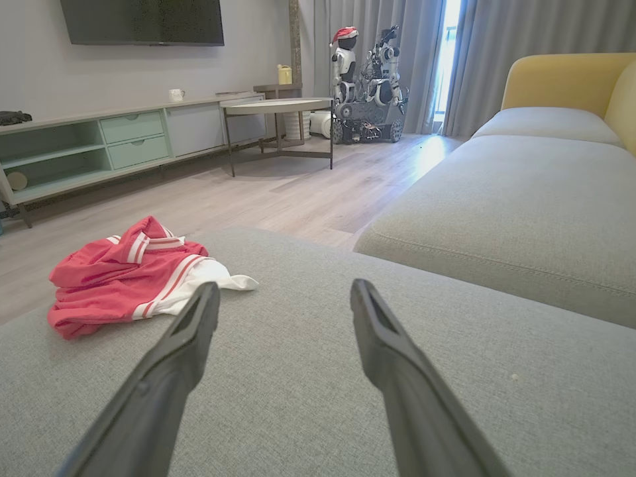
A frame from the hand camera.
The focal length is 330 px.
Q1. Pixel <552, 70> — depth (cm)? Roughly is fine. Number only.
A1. 234

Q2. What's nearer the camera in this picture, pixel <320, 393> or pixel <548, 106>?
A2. pixel <320, 393>

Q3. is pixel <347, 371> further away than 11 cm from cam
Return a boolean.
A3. true

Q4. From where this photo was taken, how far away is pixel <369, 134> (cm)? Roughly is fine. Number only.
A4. 332

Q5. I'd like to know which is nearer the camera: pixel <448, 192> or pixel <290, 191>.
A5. pixel <448, 192>

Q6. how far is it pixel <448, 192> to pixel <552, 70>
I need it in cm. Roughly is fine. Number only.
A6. 224

